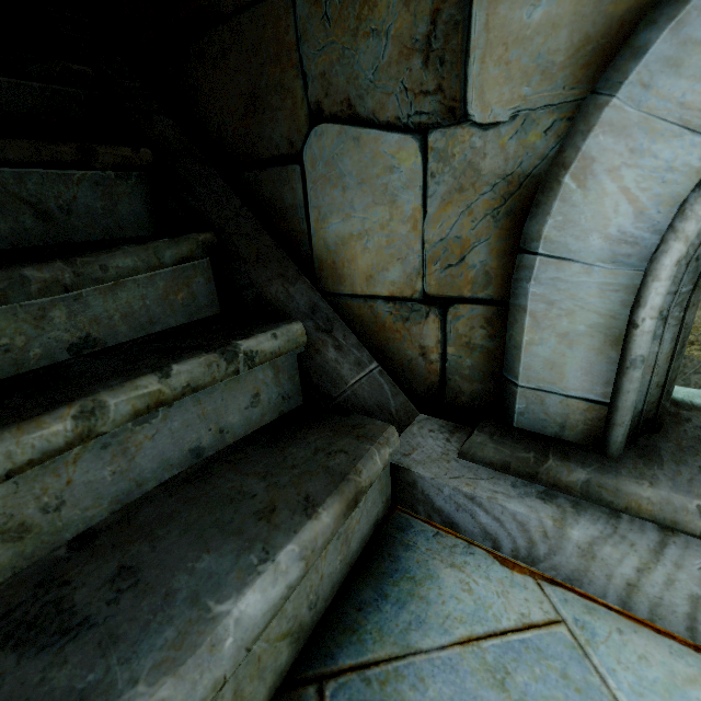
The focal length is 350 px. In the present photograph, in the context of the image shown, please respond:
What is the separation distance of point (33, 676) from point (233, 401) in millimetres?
558

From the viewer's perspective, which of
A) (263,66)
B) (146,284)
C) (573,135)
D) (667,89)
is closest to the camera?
(667,89)

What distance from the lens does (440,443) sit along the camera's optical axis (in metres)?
1.05

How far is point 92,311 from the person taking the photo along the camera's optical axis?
912 mm

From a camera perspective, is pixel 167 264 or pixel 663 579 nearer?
pixel 663 579

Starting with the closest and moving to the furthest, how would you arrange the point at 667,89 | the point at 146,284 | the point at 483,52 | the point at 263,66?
the point at 667,89
the point at 483,52
the point at 146,284
the point at 263,66

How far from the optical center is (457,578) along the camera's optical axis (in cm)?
81

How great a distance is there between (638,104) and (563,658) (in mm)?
1060

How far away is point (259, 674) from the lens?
594mm

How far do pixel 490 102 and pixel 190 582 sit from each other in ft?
3.87

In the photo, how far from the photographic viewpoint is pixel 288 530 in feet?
2.17

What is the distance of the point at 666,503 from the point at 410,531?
0.57 metres

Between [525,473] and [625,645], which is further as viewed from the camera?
[525,473]

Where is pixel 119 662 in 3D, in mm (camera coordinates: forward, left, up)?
(476, 313, -423)

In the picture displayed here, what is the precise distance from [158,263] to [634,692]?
1.41 metres

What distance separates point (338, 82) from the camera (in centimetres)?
104

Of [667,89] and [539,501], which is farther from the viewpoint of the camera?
[539,501]

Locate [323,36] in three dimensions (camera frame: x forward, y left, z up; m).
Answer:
(1.03, 0.08, 0.92)

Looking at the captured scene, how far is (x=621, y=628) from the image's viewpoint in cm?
70

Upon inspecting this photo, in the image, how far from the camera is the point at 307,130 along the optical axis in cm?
116

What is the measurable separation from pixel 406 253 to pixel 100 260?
0.85m

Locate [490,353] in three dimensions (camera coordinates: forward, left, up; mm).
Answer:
(1053, -419, -8)

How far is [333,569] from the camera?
2.55ft
